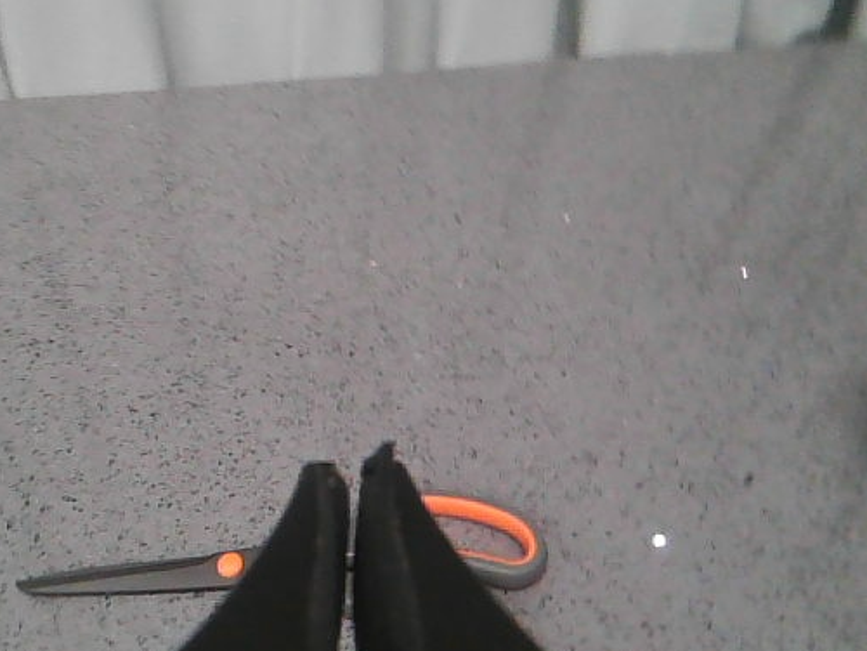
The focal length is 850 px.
Operator: What three-part shift, in the hand's frame, reaches the scissors at (210, 572) (centimetres)?
Robot: 5.3 to the left, 14.7 down, 17.2 forward
